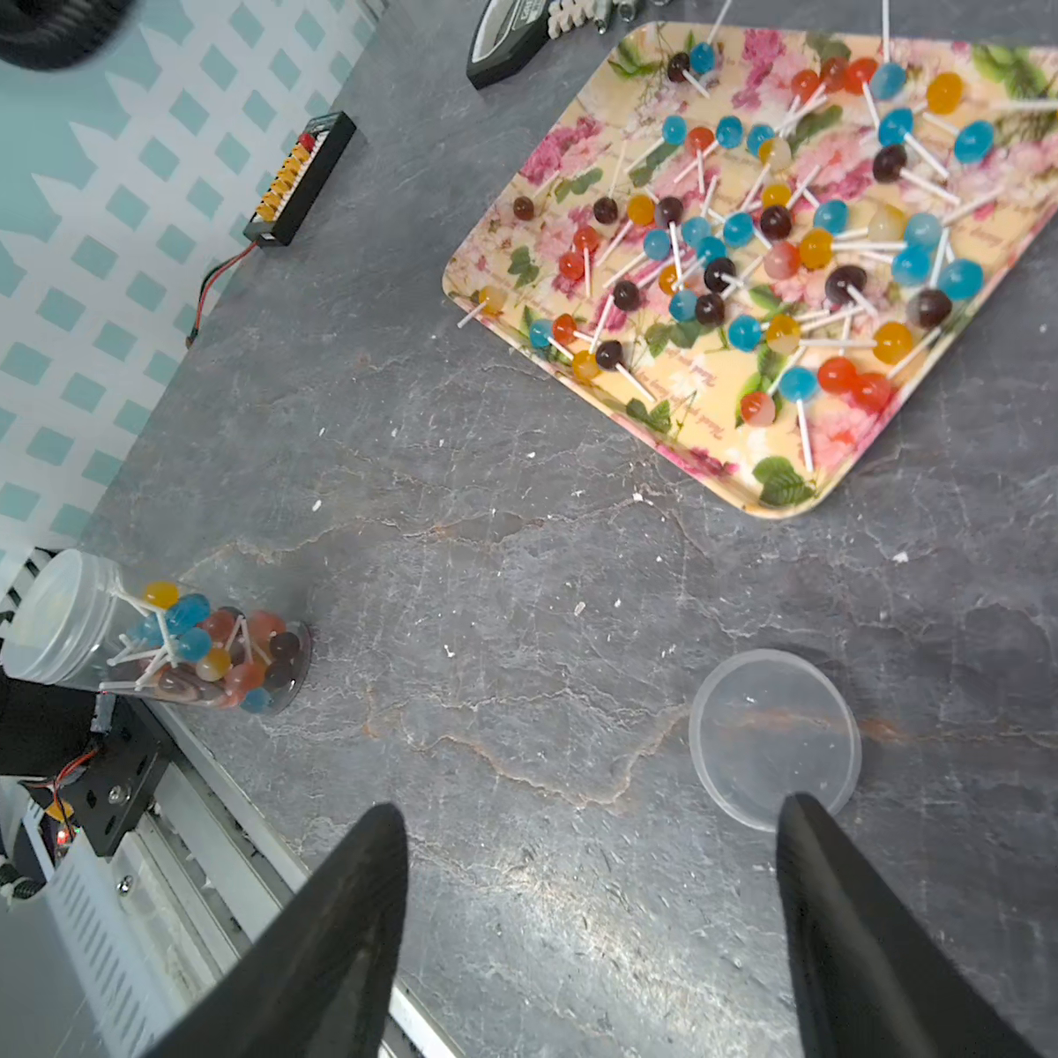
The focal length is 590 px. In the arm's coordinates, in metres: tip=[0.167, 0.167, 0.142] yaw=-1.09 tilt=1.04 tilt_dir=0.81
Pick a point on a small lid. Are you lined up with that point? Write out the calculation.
Small lid: at (771, 718)
Going straight down, the gripper lands at: (779, 854)
Gap right in the image ~ 0.004 m
Gap up in the image ~ 0.040 m
Image right, in the arm's axes = (cos(yaw), sin(yaw)) = (cos(-1.09), sin(-1.09)) = (0.462, -0.887)
Image up, in the arm's axes = (-sin(yaw), cos(yaw)) = (0.887, 0.462)
Move = gap right * image right + gap up * image up = 0.004 * (0.462, -0.887) + 0.040 * (0.887, 0.462) = (0.037, 0.015) m
Goal = tip + move = (0.167, 0.167) + (0.037, 0.015) = (0.204, 0.182) m
Distance to move = sqrt(0.037**2 + 0.015**2) = 0.040 m
Lined up (within 0.02 m)? 0.040 >= 0.02, so no
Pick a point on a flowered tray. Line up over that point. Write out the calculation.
Flowered tray: at (689, 365)
Going straight down, the gripper lands at: (779, 854)
Gap right in the image ~ -0.012 m
Gap up in the image ~ 0.193 m
Image right, in the arm's axes = (cos(yaw), sin(yaw)) = (cos(-1.09), sin(-1.09)) = (0.462, -0.887)
Image up, in the arm's axes = (-sin(yaw), cos(yaw)) = (0.887, 0.462)
Move = gap right * image right + gap up * image up = -0.012 * (0.462, -0.887) + 0.193 * (0.887, 0.462) = (0.166, 0.100) m
Goal = tip + move = (0.167, 0.167) + (0.166, 0.100) = (0.333, 0.267) m
Distance to move = sqrt(0.166**2 + 0.100**2) = 0.194 m
Lined up before the move (within 0.02 m)? 0.194 >= 0.02, so no
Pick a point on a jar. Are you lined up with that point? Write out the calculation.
Jar: at (119, 629)
Going straight down, the gripper lands at: (779, 854)
Gap right in the image ~ -0.263 m
Gap up in the image ~ 0.082 m
Image right, in the arm's axes = (cos(yaw), sin(yaw)) = (cos(-1.09), sin(-1.09)) = (0.462, -0.887)
Image up, in the arm's axes = (-sin(yaw), cos(yaw)) = (0.887, 0.462)
Move = gap right * image right + gap up * image up = -0.263 * (0.462, -0.887) + 0.082 * (0.887, 0.462) = (-0.049, 0.271) m
Goal = tip + move = (0.167, 0.167) + (-0.049, 0.271) = (0.118, 0.438) m
Distance to move = sqrt((-0.049)**2 + 0.271**2) = 0.275 m
Lined up (within 0.02 m)? 0.275 >= 0.02, so no
